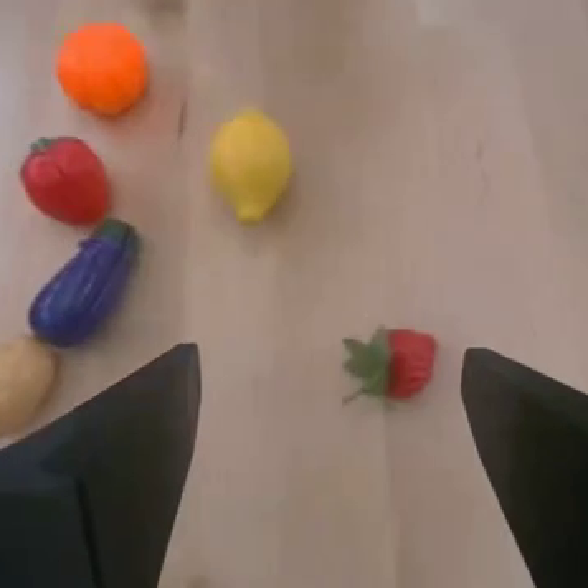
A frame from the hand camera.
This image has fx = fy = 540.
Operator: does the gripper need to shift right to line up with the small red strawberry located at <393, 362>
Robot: yep
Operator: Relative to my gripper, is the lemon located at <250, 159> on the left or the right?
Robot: left
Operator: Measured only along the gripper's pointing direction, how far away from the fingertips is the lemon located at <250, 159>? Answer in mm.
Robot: 169
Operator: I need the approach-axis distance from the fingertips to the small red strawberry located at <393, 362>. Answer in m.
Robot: 0.111
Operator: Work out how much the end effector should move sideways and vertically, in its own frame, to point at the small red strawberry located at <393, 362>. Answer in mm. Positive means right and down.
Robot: 35, 57
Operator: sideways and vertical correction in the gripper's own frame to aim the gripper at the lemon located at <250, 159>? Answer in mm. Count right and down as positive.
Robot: -29, -22
